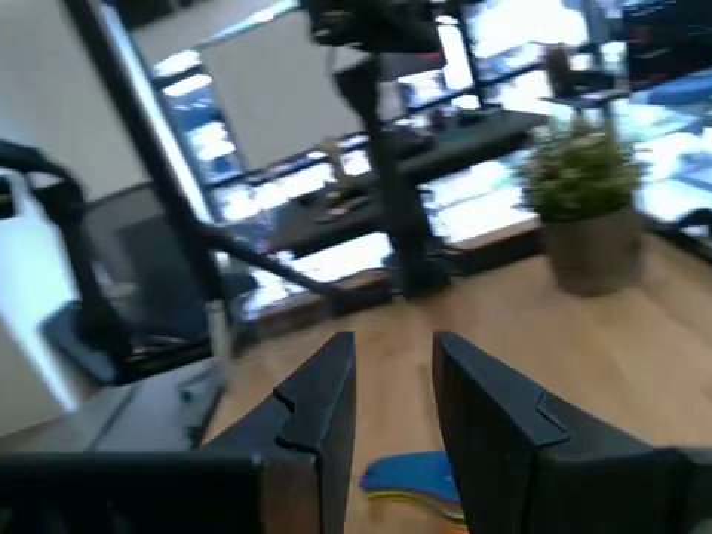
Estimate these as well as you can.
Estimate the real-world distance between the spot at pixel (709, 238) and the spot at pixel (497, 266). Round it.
0.3 m
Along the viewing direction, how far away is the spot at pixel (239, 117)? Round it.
3.5 m
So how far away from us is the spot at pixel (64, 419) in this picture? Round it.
2.9 m
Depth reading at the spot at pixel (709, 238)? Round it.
0.7 m
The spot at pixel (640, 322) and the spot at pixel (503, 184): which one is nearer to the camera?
The spot at pixel (640, 322)
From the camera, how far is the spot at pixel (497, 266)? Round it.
0.9 m
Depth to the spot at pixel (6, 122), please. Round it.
3.0 m
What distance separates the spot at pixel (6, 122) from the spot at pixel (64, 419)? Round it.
1.9 m
